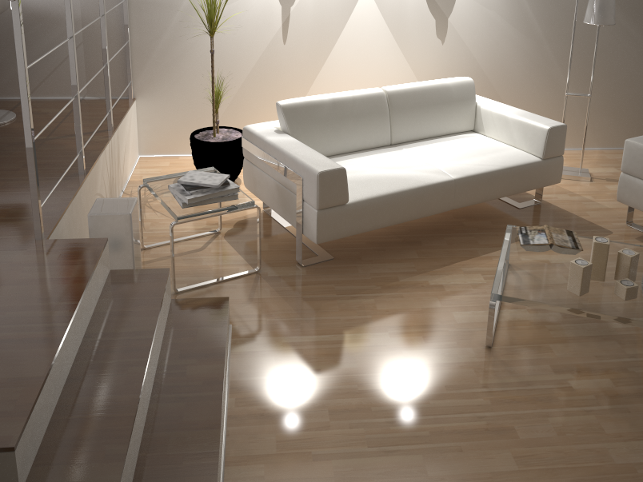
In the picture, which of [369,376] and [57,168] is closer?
[369,376]

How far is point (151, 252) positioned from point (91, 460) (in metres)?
1.86

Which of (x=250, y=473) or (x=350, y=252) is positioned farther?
(x=350, y=252)

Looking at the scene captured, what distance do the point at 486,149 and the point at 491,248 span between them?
685mm

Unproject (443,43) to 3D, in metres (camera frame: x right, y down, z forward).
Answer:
(0.91, -1.46, 5.05)

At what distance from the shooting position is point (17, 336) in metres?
2.37

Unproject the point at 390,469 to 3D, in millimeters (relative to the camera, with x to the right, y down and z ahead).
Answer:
(233, 750, 2522)

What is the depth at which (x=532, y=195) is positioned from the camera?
15.3 ft

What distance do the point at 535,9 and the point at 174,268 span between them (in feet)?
10.9

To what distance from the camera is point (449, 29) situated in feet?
16.5

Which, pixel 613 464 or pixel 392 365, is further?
pixel 392 365

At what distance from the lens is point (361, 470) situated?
8.25ft

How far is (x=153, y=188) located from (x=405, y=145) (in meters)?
1.58

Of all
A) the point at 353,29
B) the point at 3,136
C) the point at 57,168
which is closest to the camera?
the point at 57,168

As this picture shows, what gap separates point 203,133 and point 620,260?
278 centimetres

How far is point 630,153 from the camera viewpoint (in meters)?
3.94

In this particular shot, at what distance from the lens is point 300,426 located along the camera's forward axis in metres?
2.70

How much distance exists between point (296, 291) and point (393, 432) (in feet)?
3.39

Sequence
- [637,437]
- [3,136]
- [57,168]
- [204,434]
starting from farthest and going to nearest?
[3,136] → [57,168] → [637,437] → [204,434]

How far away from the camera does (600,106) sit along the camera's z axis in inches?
212

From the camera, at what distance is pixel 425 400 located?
2832mm

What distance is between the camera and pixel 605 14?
4.40 m

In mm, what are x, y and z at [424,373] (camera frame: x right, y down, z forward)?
(417, 526, 2978)
